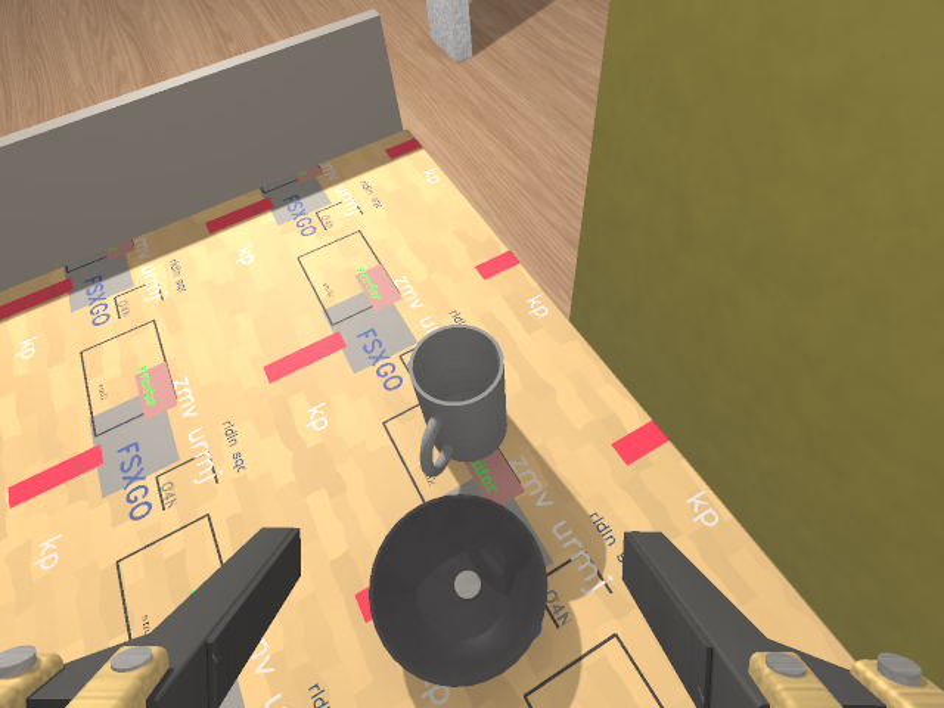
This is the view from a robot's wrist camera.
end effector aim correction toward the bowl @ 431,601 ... 27 mm to the left, 174 mm down
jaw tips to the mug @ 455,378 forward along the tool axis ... 380 mm
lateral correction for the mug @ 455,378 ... 9 mm to the left
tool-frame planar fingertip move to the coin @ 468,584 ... 2 mm to the right, 162 mm down
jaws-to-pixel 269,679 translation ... 148 mm to the left, 223 mm down, 272 mm forward
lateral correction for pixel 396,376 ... 70 mm to the left
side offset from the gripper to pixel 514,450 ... 44 mm to the right
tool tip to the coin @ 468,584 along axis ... 295 mm
